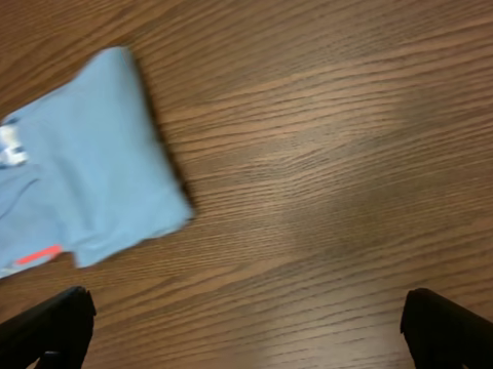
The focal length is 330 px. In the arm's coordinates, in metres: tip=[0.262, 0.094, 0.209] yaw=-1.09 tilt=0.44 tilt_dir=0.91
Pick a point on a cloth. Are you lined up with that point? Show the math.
Cloth: pixel (64, 178)
Going straight down, the gripper lands at: (294, 213)
Error right in the image: about -0.229 m
Error up in the image: about 0.032 m
Image right, in the arm's axes = (cos(yaw), sin(yaw)) = (cos(-1.09), sin(-1.09)) = (0.462, -0.887)
Image up, in the arm's axes = (-sin(yaw), cos(yaw)) = (0.887, 0.462)
Move = error right * image right + error up * image up = -0.229 * (0.462, -0.887) + 0.032 * (0.887, 0.462) = (-0.077, 0.218) m
Target = tip + move = (0.262, 0.094) + (-0.077, 0.218) = (0.185, 0.312) m
Distance to move = sqrt((-0.077)^2 + 0.218^2) = 0.231 m
Lined up (within 0.02 m)? 0.231 >= 0.02, so no
